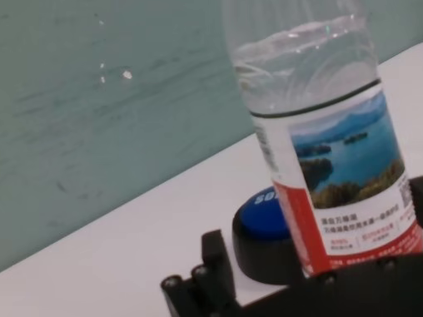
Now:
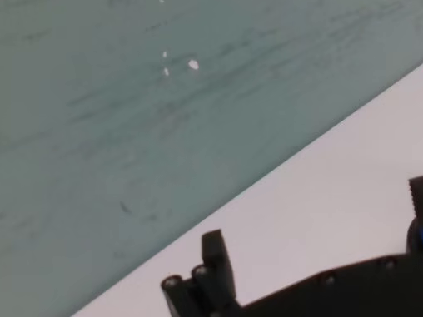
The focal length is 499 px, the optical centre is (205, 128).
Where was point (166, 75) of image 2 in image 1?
[103, 82]
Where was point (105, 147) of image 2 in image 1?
[45, 137]
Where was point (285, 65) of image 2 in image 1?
[210, 79]
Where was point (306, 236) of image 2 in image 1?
[193, 216]
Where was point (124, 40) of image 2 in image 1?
[67, 53]
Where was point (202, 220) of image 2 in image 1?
[128, 202]
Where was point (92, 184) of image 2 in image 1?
[32, 165]
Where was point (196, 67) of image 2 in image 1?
[129, 77]
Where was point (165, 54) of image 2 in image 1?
[102, 65]
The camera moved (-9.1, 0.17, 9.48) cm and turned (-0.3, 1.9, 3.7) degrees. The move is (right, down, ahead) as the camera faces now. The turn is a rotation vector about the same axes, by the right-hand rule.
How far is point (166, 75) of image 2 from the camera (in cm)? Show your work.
Same point in image 1: (103, 82)
Lens distortion: small
With the camera's turn undone = (103, 82) rotated by (0.3, -1.9, -3.7) degrees = (83, 86)
Shift in x = 83 - 166 = -83 px
Pixels from centre = 83 - 205 = -122 px
Depth = (focal length × move right - pixels from centre × move ahead) / shift = (499 × (-9.1) - (-122) × 9.48) / (-83) = (-4540.9 - (-1156.56)) / (-83) = -3384.34 / (-83) = 40.8 cm
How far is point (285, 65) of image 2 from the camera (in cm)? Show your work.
Same point in image 1: (210, 79)
Lens distortion: small
With the camera's turn undone = (210, 79) rotated by (0.3, -1.9, -3.7) degrees = (190, 77)
Shift in x = 190 - 285 = -95 px
Pixels from centre = 190 - 205 = -15 px
Depth = (focal length × move right - pixels from centre × move ahead) / shift = (499 × (-9.1) - (-15) × 9.48) / (-95) = (-4540.9 - (-142.2)) / (-95) = -4398.7 / (-95) = 46.3 cm
